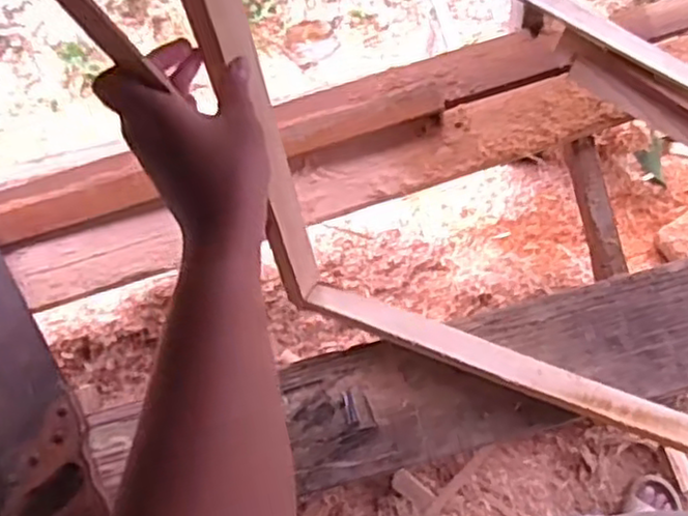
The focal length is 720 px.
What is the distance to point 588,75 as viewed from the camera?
0.875 m

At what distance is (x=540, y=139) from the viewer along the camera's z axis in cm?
93.0

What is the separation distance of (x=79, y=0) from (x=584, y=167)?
64.9 centimetres

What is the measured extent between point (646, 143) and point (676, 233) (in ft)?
0.631

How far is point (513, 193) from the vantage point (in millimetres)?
1413

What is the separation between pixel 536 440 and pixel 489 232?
424 millimetres

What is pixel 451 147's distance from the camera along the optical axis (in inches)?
37.48

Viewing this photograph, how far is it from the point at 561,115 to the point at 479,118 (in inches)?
4.40

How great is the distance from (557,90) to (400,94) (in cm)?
21.6

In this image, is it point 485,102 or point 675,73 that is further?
point 485,102

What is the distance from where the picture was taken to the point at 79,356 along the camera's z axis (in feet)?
4.337

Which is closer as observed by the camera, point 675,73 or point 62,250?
point 675,73

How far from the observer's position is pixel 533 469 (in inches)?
53.74

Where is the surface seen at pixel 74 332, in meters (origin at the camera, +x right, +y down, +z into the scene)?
(-0.410, 0.120, 1.325)

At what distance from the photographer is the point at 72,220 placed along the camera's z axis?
1.027 m

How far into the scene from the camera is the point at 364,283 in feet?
4.487

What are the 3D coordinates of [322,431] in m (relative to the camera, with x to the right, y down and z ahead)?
(-0.014, 0.200, 0.865)

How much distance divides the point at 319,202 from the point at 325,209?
0.039 ft

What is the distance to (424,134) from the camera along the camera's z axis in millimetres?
971

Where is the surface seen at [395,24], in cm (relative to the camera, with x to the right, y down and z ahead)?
(19.9, -80.7, 250.5)
